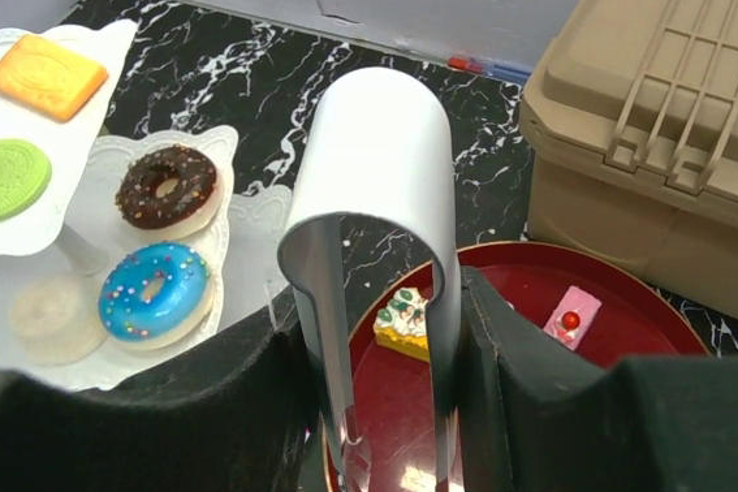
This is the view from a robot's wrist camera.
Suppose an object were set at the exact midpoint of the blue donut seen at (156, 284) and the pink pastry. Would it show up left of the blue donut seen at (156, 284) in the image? no
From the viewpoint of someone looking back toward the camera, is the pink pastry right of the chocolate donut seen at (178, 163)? no
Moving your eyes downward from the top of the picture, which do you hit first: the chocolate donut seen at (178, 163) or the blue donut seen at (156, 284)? the chocolate donut
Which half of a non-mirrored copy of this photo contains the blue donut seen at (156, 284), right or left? left
